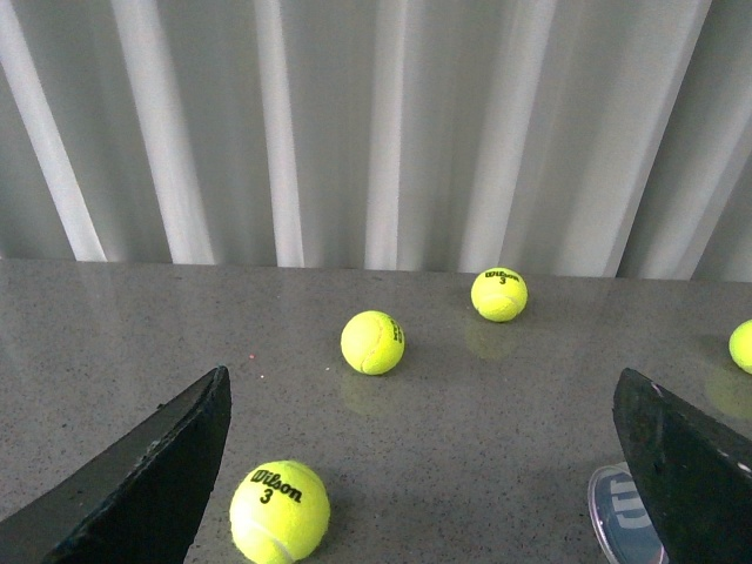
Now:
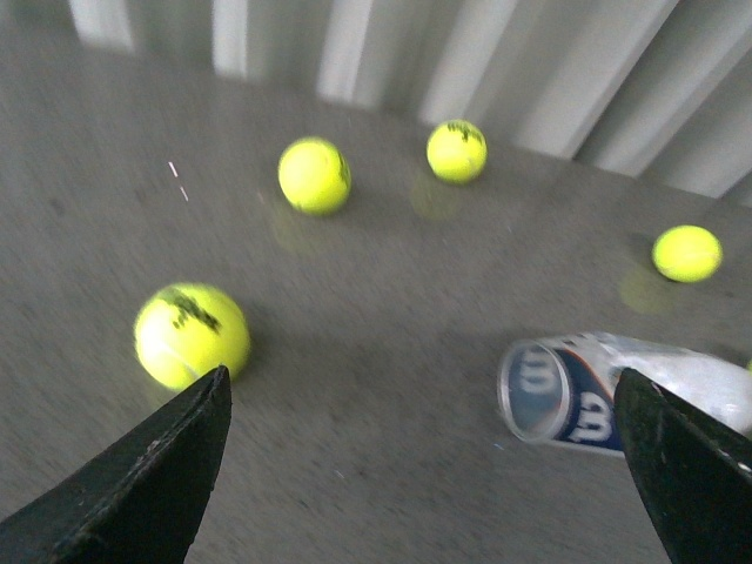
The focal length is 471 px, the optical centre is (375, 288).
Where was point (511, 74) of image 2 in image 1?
[534, 216]
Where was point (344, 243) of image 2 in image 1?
[409, 399]
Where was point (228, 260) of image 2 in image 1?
[305, 432]
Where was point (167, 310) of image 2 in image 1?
[254, 488]
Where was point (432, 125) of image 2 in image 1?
[473, 272]
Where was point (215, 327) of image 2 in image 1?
[298, 498]
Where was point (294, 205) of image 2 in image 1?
[358, 371]
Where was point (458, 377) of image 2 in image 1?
[546, 520]
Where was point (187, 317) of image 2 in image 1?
[272, 492]
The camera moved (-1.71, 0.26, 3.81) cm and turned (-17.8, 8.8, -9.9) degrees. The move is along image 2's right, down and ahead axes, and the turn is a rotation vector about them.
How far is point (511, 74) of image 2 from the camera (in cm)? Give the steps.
Same point in image 1: (534, 216)
Lens distortion: small
Without the rotation = (534, 216) rotated by (17.8, -8.8, 9.9) degrees = (491, 86)
Disparity in x = 491 - 511 = -20 px
Pixels from centre = 491 - 375 = 116 px
Depth = (focal length * move right - pixels from centre * move ahead) / disparity = (471 * (-1.71) - 116 * 3.81) / (-20) = (-805.41 - 441.96) / (-20) = -1247.37 / (-20) = 62.4 cm
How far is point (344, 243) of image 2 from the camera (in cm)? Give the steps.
Same point in image 1: (409, 399)
Lens distortion: small
Without the rotation = (409, 399) rotated by (17.8, -8.8, 9.9) degrees = (330, 249)
Disparity in x = 330 - 344 = -14 px
Pixels from centre = 330 - 375 = -45 px
Depth = (focal length * move right - pixels from centre * move ahead) / disparity = (471 * (-1.71) - (-45) * 3.81) / (-14) = (-805.41 - (-171.45)) / (-14) = -633.96 / (-14) = 45.3 cm
